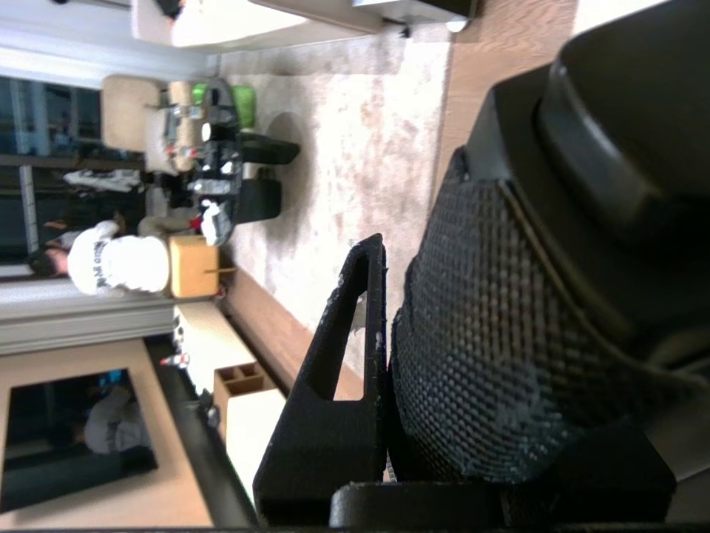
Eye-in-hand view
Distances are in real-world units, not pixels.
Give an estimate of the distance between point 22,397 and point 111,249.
1213 millimetres

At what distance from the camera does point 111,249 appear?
3625 millimetres

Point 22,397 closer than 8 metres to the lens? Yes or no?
yes

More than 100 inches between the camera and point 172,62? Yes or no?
yes

